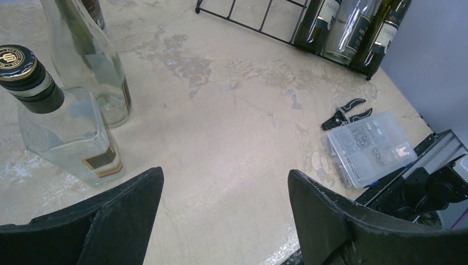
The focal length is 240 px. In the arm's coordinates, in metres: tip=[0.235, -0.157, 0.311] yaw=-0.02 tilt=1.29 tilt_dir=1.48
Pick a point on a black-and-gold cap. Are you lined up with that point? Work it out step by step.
Black-and-gold cap: pixel (23, 72)
Where the gripper would land, going straight down: (187, 220)
Error right in the image ~ -0.138 m
Error up in the image ~ 0.064 m
Image right, in the arm's axes = (cos(yaw), sin(yaw)) = (cos(-0.02), sin(-0.02)) = (1.000, -0.020)
Image up, in the arm's axes = (-sin(yaw), cos(yaw)) = (0.020, 1.000)
Move = error right * image right + error up * image up = -0.138 * (1.000, -0.020) + 0.064 * (0.020, 1.000) = (-0.137, 0.067) m
Target = tip + move = (0.235, -0.157) + (-0.137, 0.067) = (0.098, -0.090) m
Distance to move = sqrt((-0.137)**2 + 0.067**2) = 0.153 m
Lined up (within 0.02 m)? 0.153 >= 0.02, so no
